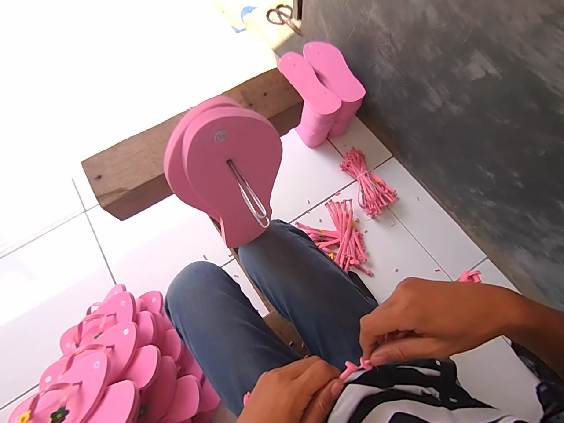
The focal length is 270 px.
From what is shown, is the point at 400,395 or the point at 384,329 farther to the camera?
the point at 400,395

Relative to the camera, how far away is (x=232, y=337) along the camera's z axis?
414 mm

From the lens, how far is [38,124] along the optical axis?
1.843 metres

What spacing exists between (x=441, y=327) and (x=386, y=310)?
0.047 m

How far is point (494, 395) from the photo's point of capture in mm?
680

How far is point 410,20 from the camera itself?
0.602 meters

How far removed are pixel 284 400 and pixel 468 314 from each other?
0.187m

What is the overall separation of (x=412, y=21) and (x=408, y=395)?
28.59 inches

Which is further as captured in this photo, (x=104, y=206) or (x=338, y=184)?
(x=338, y=184)

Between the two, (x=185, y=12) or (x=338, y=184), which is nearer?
(x=338, y=184)

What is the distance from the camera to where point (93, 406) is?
0.434 meters

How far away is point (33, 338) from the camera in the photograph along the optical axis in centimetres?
86.1

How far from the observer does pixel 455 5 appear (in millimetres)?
513

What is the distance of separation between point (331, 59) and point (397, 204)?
0.466 metres

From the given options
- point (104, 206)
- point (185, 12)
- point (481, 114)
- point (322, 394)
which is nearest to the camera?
point (104, 206)

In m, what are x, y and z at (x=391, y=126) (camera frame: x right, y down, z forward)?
(0.330, -0.256, 0.813)

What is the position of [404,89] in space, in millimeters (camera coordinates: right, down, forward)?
(321, -321, 707)

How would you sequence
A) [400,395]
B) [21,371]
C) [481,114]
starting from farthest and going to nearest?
[21,371]
[481,114]
[400,395]

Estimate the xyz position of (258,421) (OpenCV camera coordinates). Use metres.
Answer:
(-0.022, 0.199, 0.257)

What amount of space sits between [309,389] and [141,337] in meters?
0.432

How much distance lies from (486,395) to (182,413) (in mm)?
739

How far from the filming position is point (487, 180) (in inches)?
25.23

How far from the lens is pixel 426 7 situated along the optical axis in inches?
21.98
